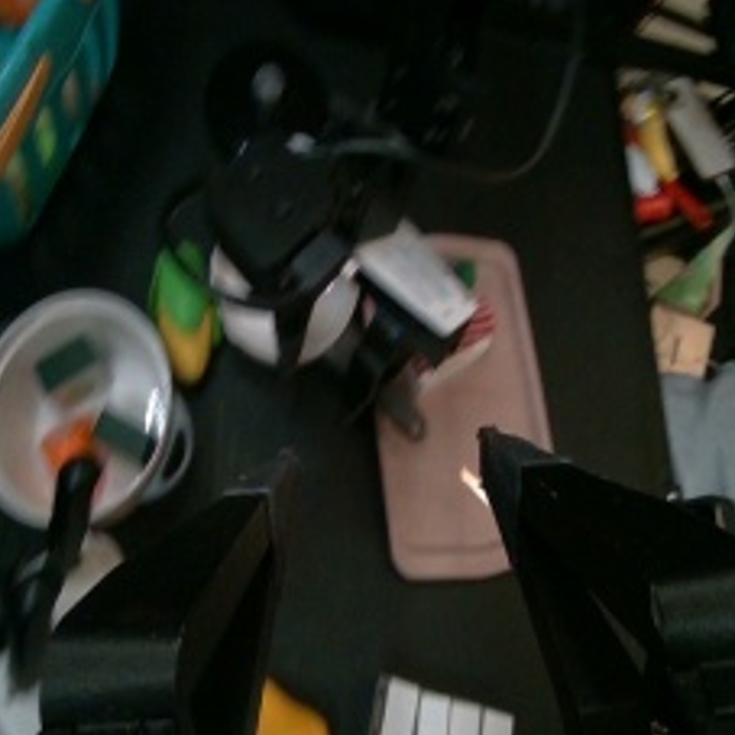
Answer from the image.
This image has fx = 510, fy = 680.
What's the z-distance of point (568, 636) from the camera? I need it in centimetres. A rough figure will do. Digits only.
11
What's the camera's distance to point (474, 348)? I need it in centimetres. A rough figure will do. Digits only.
44
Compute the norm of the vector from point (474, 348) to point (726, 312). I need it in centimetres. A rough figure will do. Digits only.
134
